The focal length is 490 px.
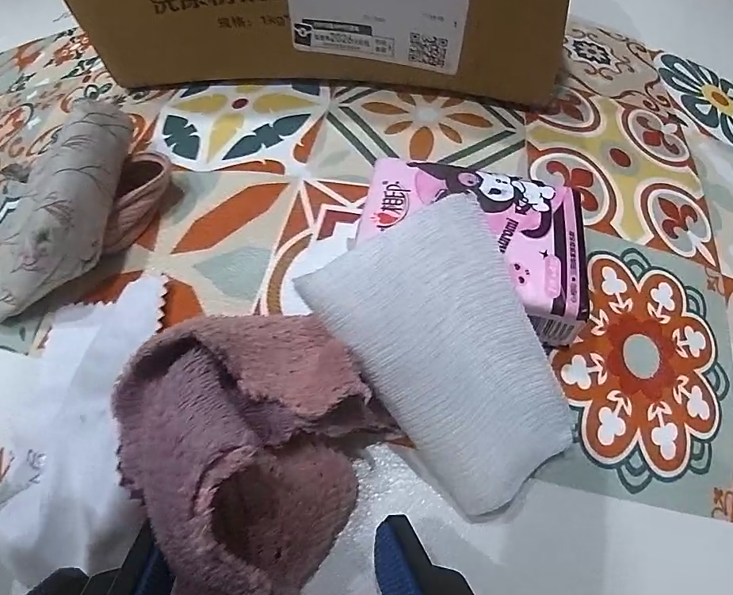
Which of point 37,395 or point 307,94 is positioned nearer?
point 37,395

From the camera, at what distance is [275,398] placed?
0.109 m

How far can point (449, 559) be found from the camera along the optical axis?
120 millimetres

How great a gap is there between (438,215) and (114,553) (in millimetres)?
126

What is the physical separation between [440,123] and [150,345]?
0.513 feet

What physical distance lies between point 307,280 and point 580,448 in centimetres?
9.5

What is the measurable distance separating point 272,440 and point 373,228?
0.070 m

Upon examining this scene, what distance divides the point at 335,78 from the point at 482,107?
0.069 meters

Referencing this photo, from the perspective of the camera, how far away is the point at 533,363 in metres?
0.123

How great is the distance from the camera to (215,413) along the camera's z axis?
9.8 centimetres

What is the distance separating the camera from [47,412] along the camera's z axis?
147 mm

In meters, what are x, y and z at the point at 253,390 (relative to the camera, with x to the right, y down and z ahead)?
(-0.025, 0.021, 0.107)

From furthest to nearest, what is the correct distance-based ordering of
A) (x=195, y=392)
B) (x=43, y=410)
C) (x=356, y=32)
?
(x=356, y=32), (x=43, y=410), (x=195, y=392)

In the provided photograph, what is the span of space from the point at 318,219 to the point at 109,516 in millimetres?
125

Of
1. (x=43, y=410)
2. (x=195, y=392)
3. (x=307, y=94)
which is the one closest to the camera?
(x=195, y=392)

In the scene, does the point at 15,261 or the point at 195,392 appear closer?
the point at 195,392

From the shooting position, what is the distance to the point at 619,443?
0.443 ft

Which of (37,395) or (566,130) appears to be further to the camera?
(566,130)

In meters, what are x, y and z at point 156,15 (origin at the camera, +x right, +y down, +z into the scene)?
(-0.090, -0.142, 0.192)

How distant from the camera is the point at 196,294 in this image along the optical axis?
0.168 metres

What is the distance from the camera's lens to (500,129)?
0.671 ft

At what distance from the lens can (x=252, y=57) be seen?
0.700 feet

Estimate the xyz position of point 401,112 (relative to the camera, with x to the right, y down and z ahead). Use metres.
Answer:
(0.018, -0.084, 0.212)
